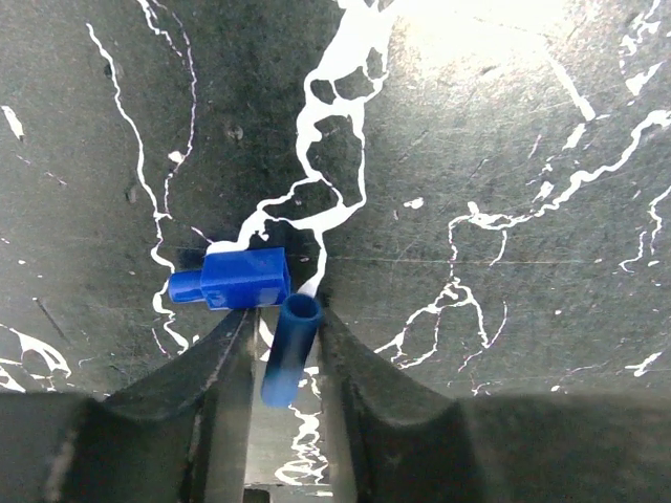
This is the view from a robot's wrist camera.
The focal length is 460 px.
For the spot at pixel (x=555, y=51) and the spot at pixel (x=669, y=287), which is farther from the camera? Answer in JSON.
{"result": "spot at pixel (x=669, y=287)"}
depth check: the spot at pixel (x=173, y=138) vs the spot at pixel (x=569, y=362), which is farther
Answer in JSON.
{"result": "spot at pixel (x=569, y=362)"}
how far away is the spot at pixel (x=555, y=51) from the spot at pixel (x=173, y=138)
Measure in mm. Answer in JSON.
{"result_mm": 83}
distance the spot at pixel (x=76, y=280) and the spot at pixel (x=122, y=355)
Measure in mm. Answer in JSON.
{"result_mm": 42}
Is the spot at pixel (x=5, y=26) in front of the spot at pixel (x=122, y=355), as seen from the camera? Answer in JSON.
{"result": true}
